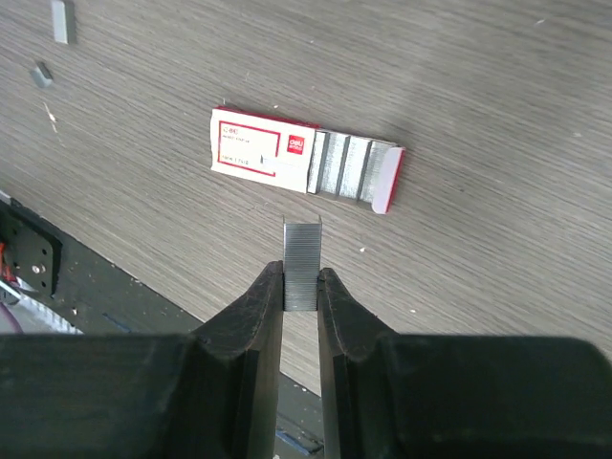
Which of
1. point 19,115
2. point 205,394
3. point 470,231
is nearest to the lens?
point 205,394

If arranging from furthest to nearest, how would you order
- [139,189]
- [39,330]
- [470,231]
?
1. [39,330]
2. [139,189]
3. [470,231]

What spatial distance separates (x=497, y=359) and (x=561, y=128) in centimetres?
18.2

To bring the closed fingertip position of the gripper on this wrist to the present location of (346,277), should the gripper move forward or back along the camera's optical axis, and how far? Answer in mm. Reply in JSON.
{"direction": "forward", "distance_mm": 93}

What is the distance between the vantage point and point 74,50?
10.56 inches

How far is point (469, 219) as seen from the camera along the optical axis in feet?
0.660

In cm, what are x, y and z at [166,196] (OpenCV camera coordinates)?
(-10.5, -2.4, 27.9)

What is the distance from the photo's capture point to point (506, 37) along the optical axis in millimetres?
169

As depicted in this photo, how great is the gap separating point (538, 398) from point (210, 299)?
28.6cm

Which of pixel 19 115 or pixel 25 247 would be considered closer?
pixel 19 115

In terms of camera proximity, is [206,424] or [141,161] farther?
[141,161]

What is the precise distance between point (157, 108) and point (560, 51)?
0.235m

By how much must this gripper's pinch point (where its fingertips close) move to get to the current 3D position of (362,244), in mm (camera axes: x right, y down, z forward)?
(37, -9, 81)

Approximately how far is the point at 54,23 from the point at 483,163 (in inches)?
11.63

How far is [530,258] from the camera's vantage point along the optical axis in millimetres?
196

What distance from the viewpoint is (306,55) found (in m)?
0.206

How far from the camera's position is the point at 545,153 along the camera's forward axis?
7.01 inches

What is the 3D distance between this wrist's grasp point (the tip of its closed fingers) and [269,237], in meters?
0.109

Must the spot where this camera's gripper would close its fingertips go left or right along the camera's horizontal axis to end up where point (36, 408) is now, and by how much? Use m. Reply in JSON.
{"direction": "left", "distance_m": 0.019}

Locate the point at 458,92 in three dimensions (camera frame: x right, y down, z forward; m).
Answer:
(0.075, -0.068, 0.184)

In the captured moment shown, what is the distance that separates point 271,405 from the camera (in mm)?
90

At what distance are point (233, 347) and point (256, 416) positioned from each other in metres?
0.013

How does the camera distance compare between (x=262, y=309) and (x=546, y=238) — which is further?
(x=546, y=238)

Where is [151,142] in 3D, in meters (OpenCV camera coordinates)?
(-0.112, -0.063, 0.268)

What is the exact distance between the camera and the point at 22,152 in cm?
32.9

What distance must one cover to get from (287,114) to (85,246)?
0.237 m

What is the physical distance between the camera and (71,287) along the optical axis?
14.26 inches
